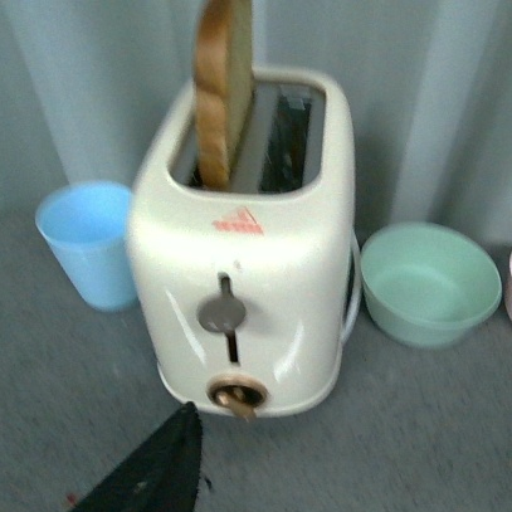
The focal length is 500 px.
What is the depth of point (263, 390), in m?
0.331
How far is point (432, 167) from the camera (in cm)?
47.5
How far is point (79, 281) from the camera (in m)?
0.406
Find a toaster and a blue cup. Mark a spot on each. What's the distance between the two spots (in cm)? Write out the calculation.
Toaster: pixel (245, 269), depth ≈ 25.8 cm
Blue cup: pixel (81, 219), depth ≈ 42.1 cm
Offset in the image plane ≈ 17.0 cm
Depth offset = 42.1 - 25.8 = 16.3 cm
Total distance = √(offset in the image plane² + depth offset²) = √(17.0² + 16.3²) = 23.6 cm
